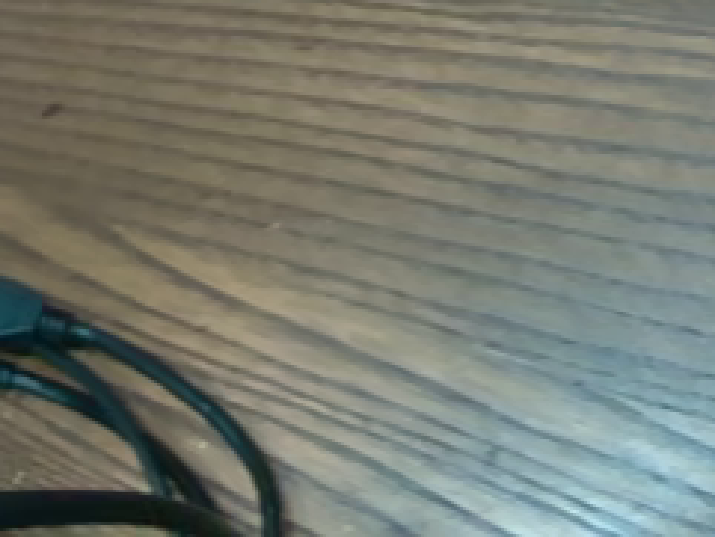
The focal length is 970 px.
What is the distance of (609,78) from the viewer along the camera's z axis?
0.763ft

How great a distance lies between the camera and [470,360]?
0.219m

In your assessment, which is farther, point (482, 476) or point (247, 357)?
point (247, 357)

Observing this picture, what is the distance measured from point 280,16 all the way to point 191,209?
0.059m

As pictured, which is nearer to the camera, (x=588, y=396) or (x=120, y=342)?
(x=588, y=396)

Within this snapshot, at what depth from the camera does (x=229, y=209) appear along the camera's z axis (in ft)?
0.821

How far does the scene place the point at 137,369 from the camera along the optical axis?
241mm

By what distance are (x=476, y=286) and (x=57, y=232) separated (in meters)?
0.115

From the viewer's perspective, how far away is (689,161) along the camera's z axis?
8.66 inches

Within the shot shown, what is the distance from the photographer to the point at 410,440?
217mm

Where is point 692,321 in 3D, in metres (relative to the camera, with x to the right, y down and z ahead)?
(0.074, 0.012, 0.208)

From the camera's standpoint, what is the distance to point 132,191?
10.24 inches

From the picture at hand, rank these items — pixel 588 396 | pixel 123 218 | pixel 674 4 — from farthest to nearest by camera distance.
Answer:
pixel 123 218, pixel 674 4, pixel 588 396

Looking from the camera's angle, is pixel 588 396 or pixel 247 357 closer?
pixel 588 396

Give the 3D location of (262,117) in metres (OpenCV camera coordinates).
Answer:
(-0.025, -0.040, 0.257)

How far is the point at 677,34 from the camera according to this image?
9.10 inches

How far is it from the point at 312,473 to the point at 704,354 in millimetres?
91

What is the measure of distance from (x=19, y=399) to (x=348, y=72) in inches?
4.67

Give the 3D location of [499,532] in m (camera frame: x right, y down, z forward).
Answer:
(0.031, 0.057, 0.205)

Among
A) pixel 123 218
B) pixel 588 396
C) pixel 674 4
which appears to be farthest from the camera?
pixel 123 218

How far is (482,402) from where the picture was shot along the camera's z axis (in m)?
0.215

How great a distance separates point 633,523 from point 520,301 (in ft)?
0.180

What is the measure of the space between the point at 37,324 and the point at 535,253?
12.6 cm
